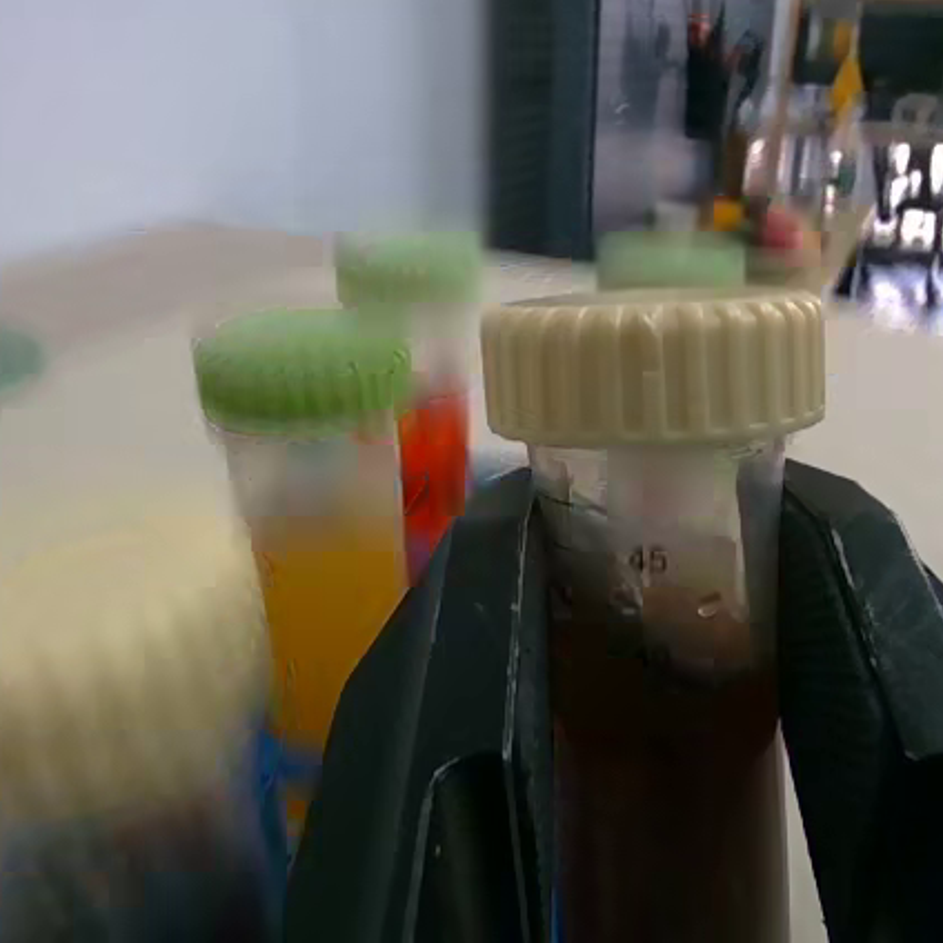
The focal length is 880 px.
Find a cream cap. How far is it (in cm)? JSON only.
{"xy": [623, 365], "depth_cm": 7.3}
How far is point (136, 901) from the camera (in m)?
0.089
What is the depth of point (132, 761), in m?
0.080
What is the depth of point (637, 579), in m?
0.078
